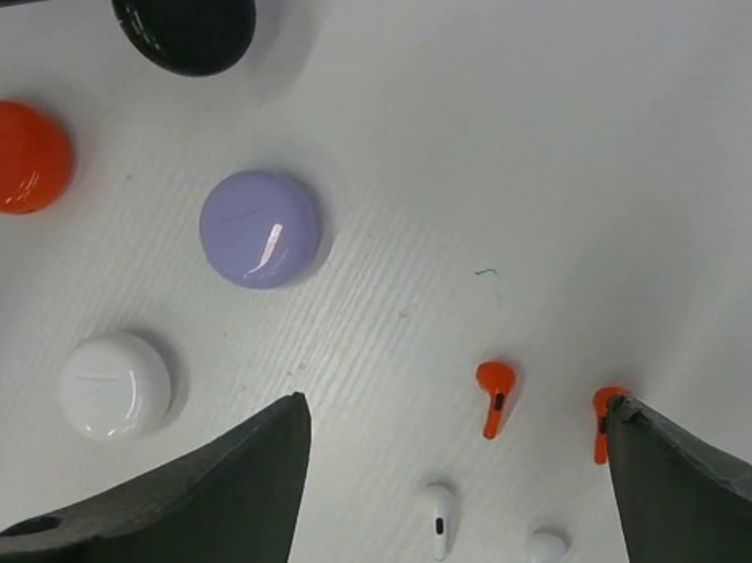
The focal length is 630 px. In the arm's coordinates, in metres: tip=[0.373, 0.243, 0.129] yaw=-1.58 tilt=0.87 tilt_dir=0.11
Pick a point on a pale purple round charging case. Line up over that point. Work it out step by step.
Pale purple round charging case: at (259, 220)
Going straight down, the gripper lands at: (494, 369)
Error right in the picture ≈ -0.094 m
Error up in the picture ≈ 0.060 m
Picture right, in the arm's axes = (cos(yaw), sin(yaw)) = (cos(-1.58), sin(-1.58)) = (-0.009, -1.000)
Picture up, in the arm's axes = (-sin(yaw), cos(yaw)) = (1.000, -0.009)
Move = error right · picture right + error up · picture up = -0.094 · (-0.009, -1.000) + 0.060 · (1.000, -0.009) = (0.061, 0.093) m
Goal = tip + move = (0.373, 0.243) + (0.061, 0.093) = (0.434, 0.336) m
Distance to move = √(0.061² + 0.093²) = 0.111 m
Lined up before the move (within 0.02 m)? 0.111 ≥ 0.02, so no
